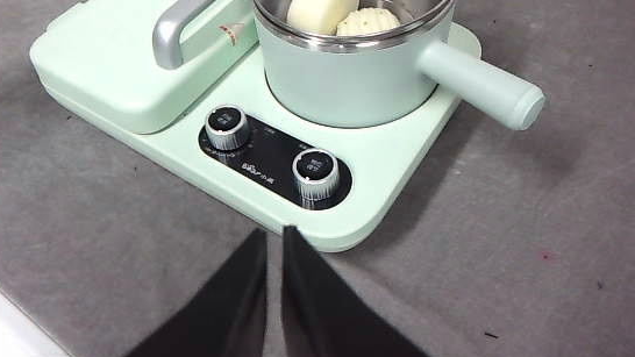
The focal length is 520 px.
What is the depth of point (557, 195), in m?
0.415
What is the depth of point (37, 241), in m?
0.446
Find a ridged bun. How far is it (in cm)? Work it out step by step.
Location: (370, 21)
Edges: (337, 26), (396, 16)
Size in the image = sqrt((396 - 337)^2 + (26 - 16)^2) = 60 px
Physical size: about 4.5 cm
Depth = focal length * physical size / size in the image = 520 * 4.5 / 60 = 39.0 cm
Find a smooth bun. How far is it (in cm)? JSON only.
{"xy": [321, 2], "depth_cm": 41.4}
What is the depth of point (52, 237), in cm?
44.6
